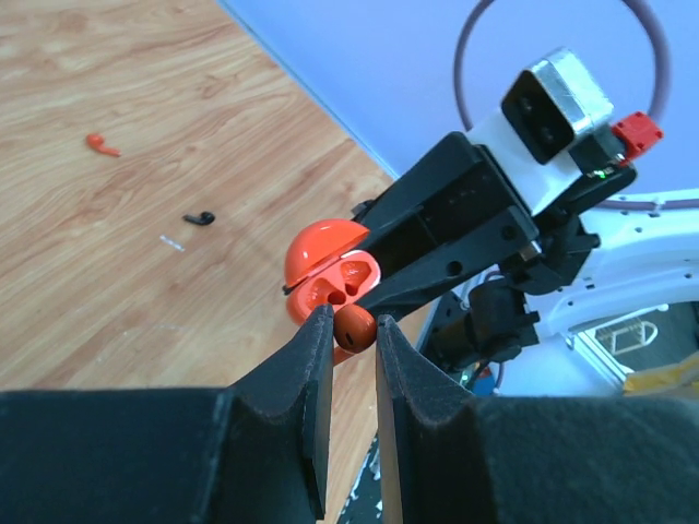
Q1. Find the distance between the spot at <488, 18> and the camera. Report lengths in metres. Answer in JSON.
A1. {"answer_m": 0.611}

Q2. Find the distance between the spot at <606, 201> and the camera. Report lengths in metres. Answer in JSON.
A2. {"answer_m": 0.355}

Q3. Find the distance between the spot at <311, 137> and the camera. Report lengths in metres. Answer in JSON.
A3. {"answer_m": 0.647}

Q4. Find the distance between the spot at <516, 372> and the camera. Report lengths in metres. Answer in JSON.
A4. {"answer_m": 0.670}

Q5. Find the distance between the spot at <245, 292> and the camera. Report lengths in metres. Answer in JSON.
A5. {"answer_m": 0.453}

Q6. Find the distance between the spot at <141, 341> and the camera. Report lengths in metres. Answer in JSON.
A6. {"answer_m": 0.369}

